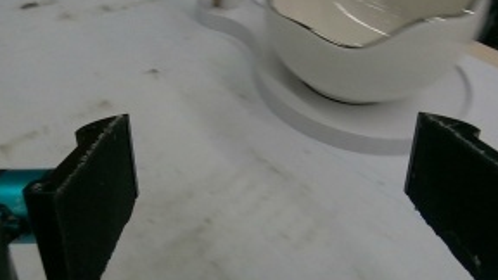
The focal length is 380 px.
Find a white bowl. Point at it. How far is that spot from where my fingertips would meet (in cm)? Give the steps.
Where the fingertips would meet: pixel (271, 185), depth ≈ 11.2 cm
White bowl: pixel (377, 12), depth ≈ 28.6 cm
Ahead = object depth − fingertip depth = 28.6 − 11.2 = 17.4 cm
Right of the fingertips ≈ 9.6 cm
Down from the fingertips ≈ -12.0 cm
Straight-line distance = √(ahead² + right² + down²) = √(17.4² + 9.6² + (-12.0)²) = 23.2 cm
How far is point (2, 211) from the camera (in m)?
0.078
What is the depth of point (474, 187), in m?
0.085
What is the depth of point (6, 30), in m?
0.325
